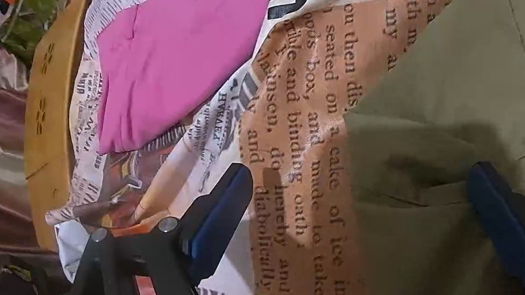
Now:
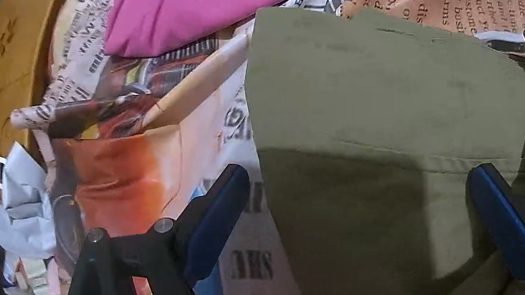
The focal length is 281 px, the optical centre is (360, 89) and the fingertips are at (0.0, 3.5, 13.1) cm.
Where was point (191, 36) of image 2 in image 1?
[160, 129]
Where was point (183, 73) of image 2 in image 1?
[160, 164]
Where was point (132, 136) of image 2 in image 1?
[132, 226]
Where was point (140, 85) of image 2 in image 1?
[132, 177]
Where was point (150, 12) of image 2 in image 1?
[123, 112]
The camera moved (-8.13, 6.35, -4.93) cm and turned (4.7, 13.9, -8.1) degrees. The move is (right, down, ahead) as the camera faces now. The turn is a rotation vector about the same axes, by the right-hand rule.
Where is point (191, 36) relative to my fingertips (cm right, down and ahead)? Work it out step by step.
In image 1: (160, 129)
Lens distortion: too large to triangulate
Depth ~ 19.3 cm
Right of the camera ~ -13.5 cm
Down from the camera ~ -4.3 cm
Offset = (right, down, depth) - fingertips = (-13.5, -4.3, 19.3) - (0.0, 3.5, 13.1) = (-13.5, -7.8, 6.2) cm
Would the fingertips close on that exact spot? no
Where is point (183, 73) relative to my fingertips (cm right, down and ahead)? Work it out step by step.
In image 1: (160, 164)
Lens distortion: too large to triangulate
Depth ~ 18.8 cm
Right of the camera ~ -13.8 cm
Down from the camera ~ -1.2 cm
Offset = (right, down, depth) - fingertips = (-13.8, -1.2, 18.8) - (0.0, 3.5, 13.1) = (-13.8, -4.7, 5.7) cm
Would the fingertips close on that exact spot? no
